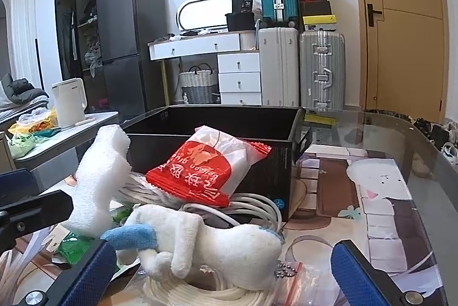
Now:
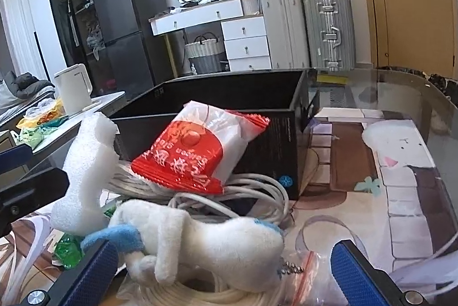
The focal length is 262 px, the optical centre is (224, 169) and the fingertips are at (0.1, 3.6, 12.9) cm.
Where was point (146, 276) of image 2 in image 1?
[161, 270]
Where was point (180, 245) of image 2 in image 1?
[194, 244]
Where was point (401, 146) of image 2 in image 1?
[381, 181]
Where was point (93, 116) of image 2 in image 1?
[110, 127]
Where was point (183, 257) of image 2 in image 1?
[195, 255]
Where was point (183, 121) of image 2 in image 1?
[197, 142]
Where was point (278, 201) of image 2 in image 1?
[273, 218]
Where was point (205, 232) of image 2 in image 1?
[215, 234]
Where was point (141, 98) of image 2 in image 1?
[152, 118]
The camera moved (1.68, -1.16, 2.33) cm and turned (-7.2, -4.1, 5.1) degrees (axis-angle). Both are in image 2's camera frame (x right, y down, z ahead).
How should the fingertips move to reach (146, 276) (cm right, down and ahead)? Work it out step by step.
Match in image 1: (161, 270)
Lens distortion: large, but it has little effect on this depth
With the camera's turn undone = (161, 270) rotated by (7.2, 4.1, -5.1) degrees = (190, 237)
Disparity in x = 190 - 146 = 44 px
Pixels from centre = 190 - 224 = -34 px
Depth = (focal length · move right - pixels from centre · move ahead) / disparity = (262 · 1.68 - (-34) · 2.33) / 44 = (440.16 - (-79.22)) / 44 = 519.38 / 44 = 11.8 cm
Right of the camera ≈ -3.8 cm
Down from the camera ≈ 5.3 cm
Offset = (right, down, depth) - fingertips = (-3.8, 5.3, 11.8) - (0.1, 3.6, 12.9) = (-3.9, 1.7, -1.1) cm
Between the fingers? maybe
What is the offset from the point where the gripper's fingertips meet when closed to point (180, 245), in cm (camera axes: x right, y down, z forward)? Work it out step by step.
Match in image 1: (194, 244)
Lens distortion: small
With the camera's turn undone = (194, 244) rotated by (7.2, 4.1, -5.1) degrees = (219, 211)
Disparity in x = 219 - 180 = 39 px
Pixels from centre = 219 - 224 = -5 px
Depth = (focal length · move right - pixels from centre · move ahead) / disparity = (262 · 1.68 - (-5) · 2.33) / 39 = (440.16 - (-11.65)) / 39 = 451.81 / 39 = 11.6 cm
Right of the camera = (x - centre x) · depth / focal length = (180 - 224) · 11.6 / 262 = -1.9 cm
Down from the camera = (y - centre y) · depth / focal length = (245 - 169) · 11.6 / 262 = 3.4 cm
Offset = (right, down, depth) - fingertips = (-1.9, 3.4, 11.6) - (0.1, 3.6, 12.9) = (-2.0, -0.2, -1.3) cm
Between the fingers? maybe
